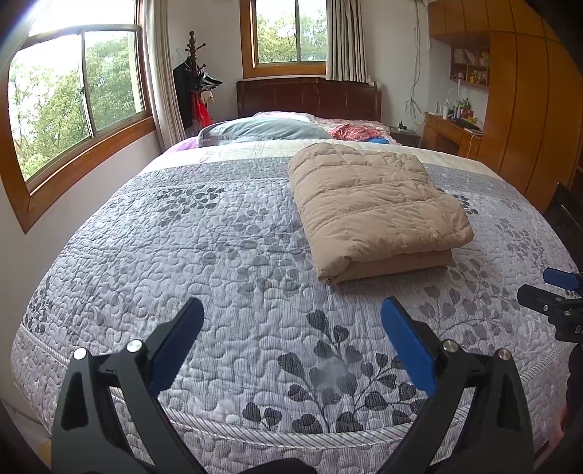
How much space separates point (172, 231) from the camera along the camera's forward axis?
0.371 meters

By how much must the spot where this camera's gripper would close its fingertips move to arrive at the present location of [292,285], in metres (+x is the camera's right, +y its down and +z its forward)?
(-0.001, 0.024, 0.148)

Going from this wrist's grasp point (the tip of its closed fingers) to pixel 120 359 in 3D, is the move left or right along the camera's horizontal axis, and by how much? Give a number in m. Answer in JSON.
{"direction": "left", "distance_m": 0.062}

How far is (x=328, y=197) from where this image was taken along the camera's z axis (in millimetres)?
304

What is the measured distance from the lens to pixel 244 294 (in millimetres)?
270

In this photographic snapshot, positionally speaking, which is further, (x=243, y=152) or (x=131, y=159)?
(x=131, y=159)

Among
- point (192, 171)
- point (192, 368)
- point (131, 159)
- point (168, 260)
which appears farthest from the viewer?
point (131, 159)

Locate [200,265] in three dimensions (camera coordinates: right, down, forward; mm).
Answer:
(-135, 40, 306)

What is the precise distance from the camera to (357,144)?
0.739 meters

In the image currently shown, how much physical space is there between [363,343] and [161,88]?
210.4cm

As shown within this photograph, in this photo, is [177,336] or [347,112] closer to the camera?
[177,336]

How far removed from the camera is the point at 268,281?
0.284 m

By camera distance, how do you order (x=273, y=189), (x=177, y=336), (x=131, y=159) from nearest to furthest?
(x=177, y=336)
(x=273, y=189)
(x=131, y=159)

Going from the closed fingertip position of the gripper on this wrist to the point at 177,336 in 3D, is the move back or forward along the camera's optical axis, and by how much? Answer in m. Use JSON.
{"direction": "back", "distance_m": 0.050}

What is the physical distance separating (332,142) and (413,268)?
62.9 cm

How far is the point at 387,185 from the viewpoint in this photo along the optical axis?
0.310m

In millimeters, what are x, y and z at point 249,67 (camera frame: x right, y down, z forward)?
(-546, -2147, 2159)

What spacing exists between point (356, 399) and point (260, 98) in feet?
9.538

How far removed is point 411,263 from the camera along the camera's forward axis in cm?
25.6

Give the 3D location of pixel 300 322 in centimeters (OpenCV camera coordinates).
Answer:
(0.8, 9.4, 23.9)

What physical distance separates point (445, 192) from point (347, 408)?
1.725ft

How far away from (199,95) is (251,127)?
1.423m

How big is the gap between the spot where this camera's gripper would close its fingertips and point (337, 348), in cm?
12.4

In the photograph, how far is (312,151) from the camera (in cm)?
41.1

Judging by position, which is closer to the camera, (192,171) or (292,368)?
(292,368)

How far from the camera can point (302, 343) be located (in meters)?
0.219

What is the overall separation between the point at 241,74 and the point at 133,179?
2.429 metres
